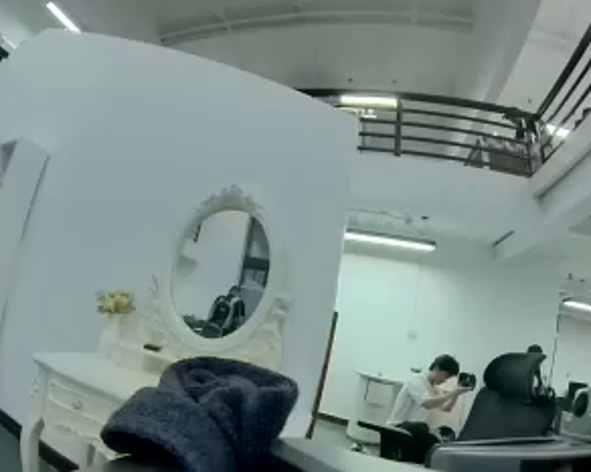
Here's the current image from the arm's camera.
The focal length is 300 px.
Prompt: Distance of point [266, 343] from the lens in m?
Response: About 1.13 m.

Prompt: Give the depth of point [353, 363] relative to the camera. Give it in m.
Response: About 3.79 m.

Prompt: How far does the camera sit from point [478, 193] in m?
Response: About 3.21 m.

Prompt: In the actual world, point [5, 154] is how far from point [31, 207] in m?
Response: About 0.44 m.

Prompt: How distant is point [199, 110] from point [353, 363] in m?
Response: About 3.46 m.

